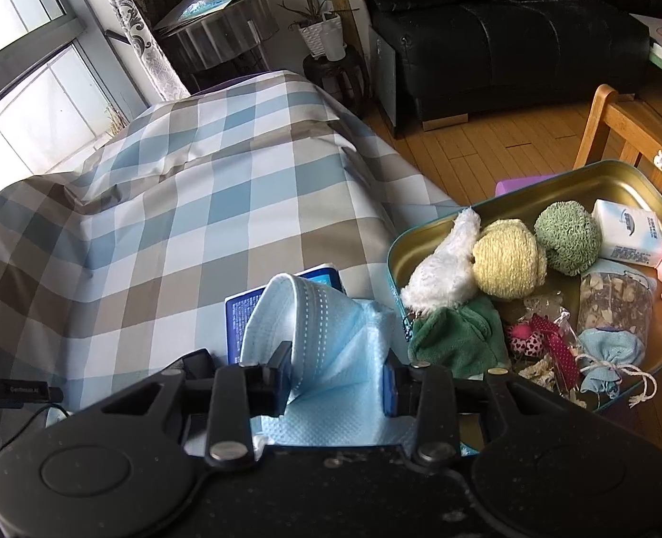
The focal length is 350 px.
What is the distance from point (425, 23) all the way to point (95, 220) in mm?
915

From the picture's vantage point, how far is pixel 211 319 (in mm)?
349

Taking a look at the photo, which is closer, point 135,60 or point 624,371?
point 624,371

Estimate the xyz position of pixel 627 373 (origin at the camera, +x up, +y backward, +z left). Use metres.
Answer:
(-0.074, -0.175, -0.206)

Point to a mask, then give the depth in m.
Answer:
(321, 329), 0.123 m

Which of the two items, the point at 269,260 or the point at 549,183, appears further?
the point at 269,260

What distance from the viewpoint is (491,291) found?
0.735 ft

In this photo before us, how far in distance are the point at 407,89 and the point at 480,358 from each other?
0.92 metres

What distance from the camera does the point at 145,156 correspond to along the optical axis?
59.2cm

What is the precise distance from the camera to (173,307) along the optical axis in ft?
1.23

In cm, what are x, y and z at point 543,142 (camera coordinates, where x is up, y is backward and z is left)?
(37.8, -88.1, -63.8)

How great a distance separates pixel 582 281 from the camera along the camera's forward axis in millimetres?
244

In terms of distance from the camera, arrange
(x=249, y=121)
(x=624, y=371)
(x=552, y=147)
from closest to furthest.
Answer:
(x=624, y=371)
(x=249, y=121)
(x=552, y=147)

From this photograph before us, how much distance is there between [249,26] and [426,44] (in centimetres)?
46.3

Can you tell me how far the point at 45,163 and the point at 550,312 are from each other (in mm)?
1904

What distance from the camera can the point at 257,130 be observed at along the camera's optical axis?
0.54 meters

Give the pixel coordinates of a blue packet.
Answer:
(245,313)

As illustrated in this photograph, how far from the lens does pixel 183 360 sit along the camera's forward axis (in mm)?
262

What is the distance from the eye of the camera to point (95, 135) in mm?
1206

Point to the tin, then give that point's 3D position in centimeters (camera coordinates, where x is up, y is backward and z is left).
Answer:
(620, 177), at (9.6, -27.5, -30.8)
